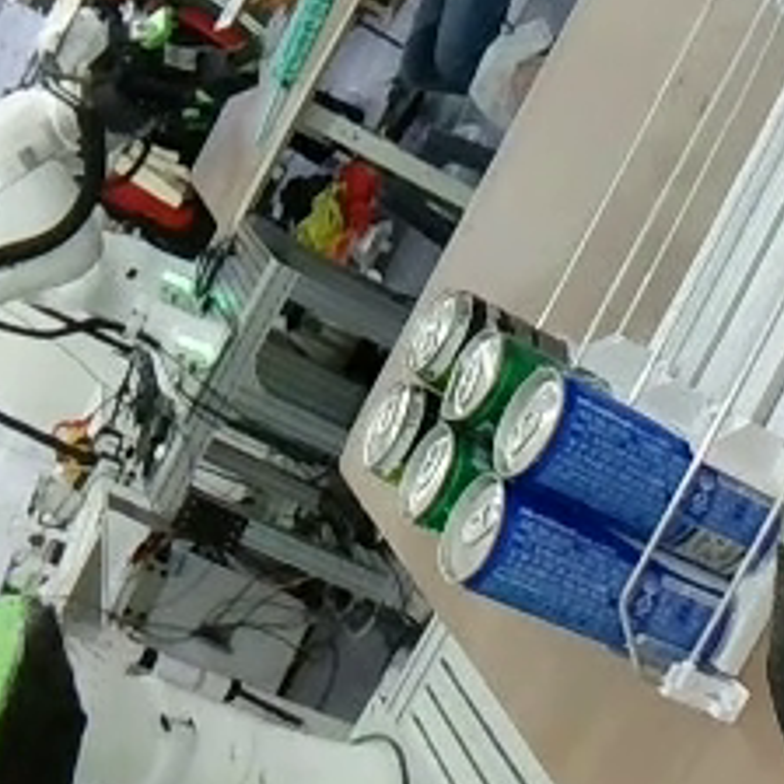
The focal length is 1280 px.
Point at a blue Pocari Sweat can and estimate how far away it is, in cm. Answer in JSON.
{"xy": [579, 442], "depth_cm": 53.0}
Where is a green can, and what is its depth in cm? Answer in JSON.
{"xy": [453, 456], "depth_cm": 60.6}
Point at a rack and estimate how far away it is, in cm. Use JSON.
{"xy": [764, 302], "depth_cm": 67.9}
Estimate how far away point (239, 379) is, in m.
2.73
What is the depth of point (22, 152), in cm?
115.6
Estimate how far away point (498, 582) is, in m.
0.53
